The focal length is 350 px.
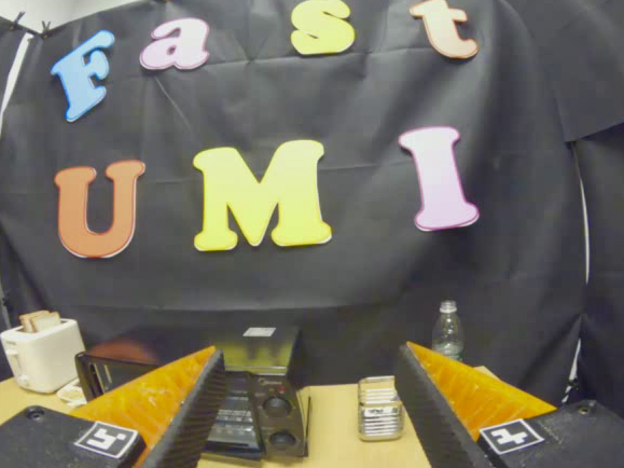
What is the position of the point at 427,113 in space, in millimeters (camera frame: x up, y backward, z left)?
(384, -894, -331)

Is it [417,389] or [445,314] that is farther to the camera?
[445,314]

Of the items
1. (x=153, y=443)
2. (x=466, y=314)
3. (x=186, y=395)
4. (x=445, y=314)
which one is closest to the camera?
(x=153, y=443)

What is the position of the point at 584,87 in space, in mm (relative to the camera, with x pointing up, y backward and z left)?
(451, -662, -775)

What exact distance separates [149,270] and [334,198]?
54.0 centimetres

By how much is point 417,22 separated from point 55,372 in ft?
5.059

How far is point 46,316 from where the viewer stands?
2.180 feet

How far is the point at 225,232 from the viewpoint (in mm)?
880

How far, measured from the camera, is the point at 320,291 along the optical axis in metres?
0.857

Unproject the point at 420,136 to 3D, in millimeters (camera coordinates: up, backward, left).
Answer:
(300, -883, -300)

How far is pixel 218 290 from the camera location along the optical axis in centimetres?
86.1

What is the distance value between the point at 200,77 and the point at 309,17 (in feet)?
1.398

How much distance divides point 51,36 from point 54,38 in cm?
3.6

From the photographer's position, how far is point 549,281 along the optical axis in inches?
31.62

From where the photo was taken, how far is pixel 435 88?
89.5 cm

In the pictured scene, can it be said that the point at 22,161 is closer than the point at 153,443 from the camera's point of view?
No

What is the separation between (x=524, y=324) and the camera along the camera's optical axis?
80.8cm

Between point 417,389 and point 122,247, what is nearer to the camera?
point 417,389

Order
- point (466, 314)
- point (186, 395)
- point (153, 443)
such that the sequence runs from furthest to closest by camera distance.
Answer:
point (466, 314) > point (186, 395) > point (153, 443)

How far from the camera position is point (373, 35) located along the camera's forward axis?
91.7 centimetres

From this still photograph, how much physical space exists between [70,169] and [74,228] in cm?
21.0

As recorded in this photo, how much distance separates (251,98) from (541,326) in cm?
112.0

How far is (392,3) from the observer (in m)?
0.924
